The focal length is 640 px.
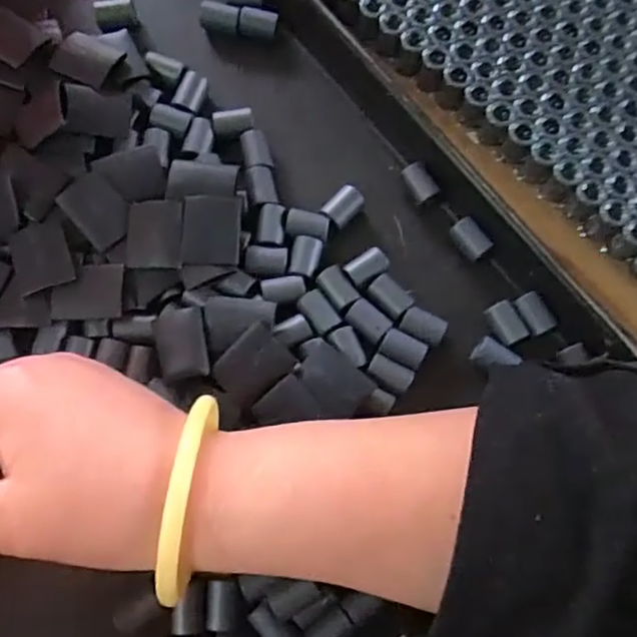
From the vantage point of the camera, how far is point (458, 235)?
1.011ft

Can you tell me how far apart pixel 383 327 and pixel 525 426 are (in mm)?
95

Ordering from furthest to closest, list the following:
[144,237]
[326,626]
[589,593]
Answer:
[144,237] → [326,626] → [589,593]

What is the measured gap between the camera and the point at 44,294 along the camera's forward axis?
28.7 centimetres

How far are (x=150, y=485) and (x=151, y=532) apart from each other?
14 millimetres

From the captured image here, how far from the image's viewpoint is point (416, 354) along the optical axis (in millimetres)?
292

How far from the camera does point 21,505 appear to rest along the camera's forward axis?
197 millimetres

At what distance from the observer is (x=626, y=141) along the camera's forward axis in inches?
12.19

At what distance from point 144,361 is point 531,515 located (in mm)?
174

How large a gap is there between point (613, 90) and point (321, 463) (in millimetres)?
240

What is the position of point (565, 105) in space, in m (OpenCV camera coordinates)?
(0.121, -0.104, 0.314)

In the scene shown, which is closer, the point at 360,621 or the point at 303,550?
the point at 303,550

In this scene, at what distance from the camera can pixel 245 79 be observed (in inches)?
13.65

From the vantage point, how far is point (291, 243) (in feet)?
1.005

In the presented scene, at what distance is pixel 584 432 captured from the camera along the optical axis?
0.687 feet

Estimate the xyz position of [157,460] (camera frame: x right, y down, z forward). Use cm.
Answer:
(-5.1, 4.5, 20.4)

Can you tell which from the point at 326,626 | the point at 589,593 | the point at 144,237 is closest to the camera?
the point at 589,593

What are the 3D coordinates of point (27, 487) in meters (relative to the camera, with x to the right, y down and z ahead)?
(-0.089, 0.052, 0.197)

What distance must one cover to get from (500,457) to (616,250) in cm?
15.3

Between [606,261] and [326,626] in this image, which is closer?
[326,626]

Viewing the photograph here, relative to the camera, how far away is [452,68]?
318 mm

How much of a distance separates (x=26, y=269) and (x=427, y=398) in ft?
0.626

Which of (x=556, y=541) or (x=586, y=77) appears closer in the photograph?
(x=556, y=541)
